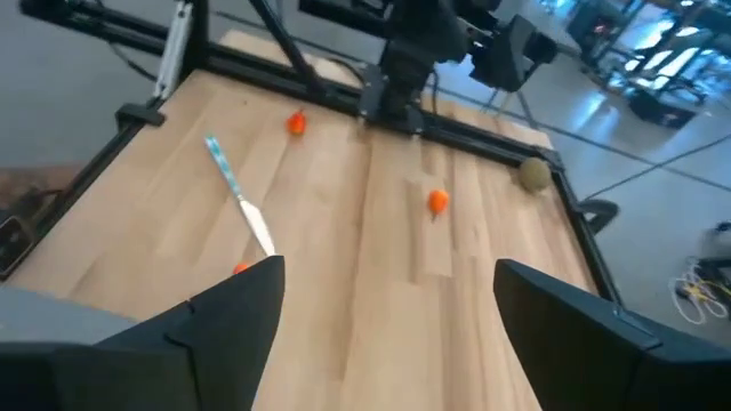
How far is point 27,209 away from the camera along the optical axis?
1.179ft

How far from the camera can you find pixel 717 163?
354.4 centimetres

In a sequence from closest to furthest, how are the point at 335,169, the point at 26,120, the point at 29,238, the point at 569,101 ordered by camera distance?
the point at 29,238 → the point at 335,169 → the point at 26,120 → the point at 569,101

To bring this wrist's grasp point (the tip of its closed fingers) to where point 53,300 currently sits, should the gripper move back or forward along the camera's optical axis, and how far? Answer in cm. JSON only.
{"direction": "forward", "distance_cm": 9.7}

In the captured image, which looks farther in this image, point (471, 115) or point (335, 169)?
point (471, 115)

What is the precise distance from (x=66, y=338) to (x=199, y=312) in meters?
0.187

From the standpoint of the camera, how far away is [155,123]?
531mm

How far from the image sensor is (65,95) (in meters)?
1.708

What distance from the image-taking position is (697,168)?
130.87 inches

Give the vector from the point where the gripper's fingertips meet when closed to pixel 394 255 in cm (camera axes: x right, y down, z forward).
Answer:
(3.2, 4.6, 39.7)

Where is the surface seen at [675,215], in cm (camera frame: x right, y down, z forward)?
(226.2, 5.2, 264.5)

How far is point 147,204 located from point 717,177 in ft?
14.821

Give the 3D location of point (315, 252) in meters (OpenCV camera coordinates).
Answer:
(-0.060, 0.057, 0.470)

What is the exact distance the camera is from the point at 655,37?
12.396 feet

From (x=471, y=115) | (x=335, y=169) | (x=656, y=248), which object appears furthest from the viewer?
(x=656, y=248)

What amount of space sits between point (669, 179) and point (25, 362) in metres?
3.924

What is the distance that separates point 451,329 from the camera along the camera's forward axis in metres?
0.454

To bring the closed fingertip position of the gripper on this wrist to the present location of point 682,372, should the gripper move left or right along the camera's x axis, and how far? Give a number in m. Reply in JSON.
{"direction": "right", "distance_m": 0.034}

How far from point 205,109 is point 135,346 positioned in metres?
0.603

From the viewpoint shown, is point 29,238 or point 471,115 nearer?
point 29,238

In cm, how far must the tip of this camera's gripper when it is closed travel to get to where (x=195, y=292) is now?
34.7

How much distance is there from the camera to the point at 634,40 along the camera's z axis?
12.787 ft

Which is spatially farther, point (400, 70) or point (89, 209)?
point (400, 70)

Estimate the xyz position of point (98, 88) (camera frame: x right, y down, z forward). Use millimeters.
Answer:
(-1301, -589, 1801)

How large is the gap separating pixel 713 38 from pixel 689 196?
1.896m

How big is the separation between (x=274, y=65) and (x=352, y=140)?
0.713ft

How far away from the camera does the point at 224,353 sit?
7.0 cm
